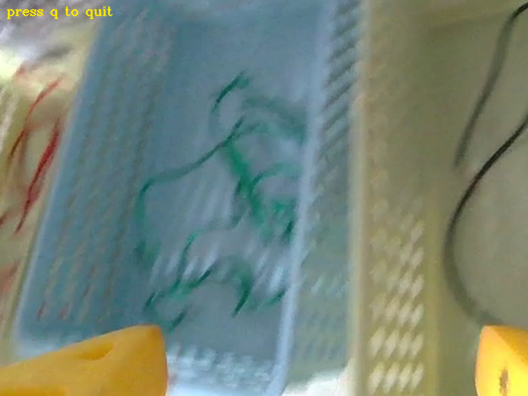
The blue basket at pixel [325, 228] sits 178 millimetres from the gripper's fingertips.
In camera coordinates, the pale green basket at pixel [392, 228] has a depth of 269 millimetres.
